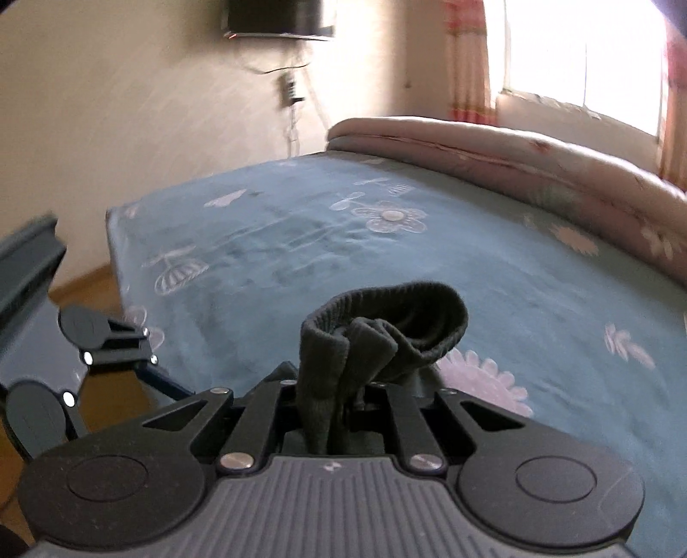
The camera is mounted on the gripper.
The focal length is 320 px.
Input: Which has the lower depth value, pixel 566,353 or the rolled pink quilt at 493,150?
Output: pixel 566,353
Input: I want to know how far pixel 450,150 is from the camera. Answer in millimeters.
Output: approx. 981 mm
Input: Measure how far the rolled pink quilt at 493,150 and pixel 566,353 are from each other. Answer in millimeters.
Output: approx. 761 mm
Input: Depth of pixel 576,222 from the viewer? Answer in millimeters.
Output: approx. 697 mm
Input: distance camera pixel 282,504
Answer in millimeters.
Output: approx. 46 mm
